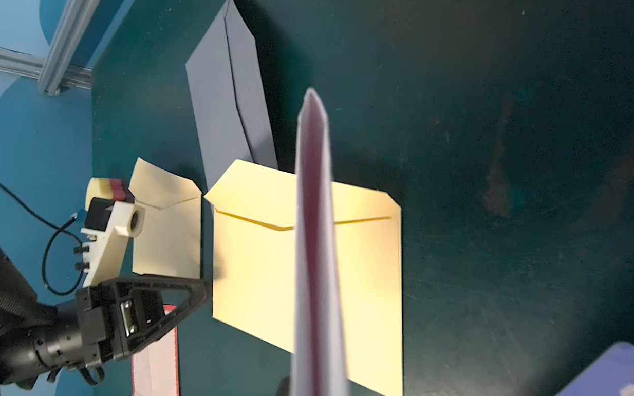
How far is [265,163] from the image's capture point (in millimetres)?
298

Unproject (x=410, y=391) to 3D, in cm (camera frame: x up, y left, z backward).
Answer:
(-10.7, -5.5, -20.8)

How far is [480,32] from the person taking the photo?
7.43 inches

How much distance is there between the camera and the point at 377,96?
23.0cm

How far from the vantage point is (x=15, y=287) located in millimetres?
284

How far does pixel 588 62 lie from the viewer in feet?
0.52

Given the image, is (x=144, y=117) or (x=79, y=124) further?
(x=79, y=124)

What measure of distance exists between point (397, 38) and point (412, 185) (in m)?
0.09

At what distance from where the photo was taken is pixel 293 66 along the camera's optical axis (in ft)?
0.94

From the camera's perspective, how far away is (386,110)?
22.5 cm

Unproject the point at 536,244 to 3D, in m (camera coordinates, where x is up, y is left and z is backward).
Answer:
(-0.020, -0.102, -0.169)

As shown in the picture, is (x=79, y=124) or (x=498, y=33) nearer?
(x=498, y=33)

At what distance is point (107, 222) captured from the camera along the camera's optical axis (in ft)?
1.04

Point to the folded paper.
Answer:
(315,285)

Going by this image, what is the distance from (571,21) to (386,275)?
5.85 inches

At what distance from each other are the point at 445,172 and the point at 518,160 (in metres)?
0.04

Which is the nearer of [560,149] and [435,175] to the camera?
[560,149]

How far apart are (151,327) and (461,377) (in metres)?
0.25

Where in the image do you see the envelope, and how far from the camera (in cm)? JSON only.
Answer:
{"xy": [258, 272], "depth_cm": 31.0}
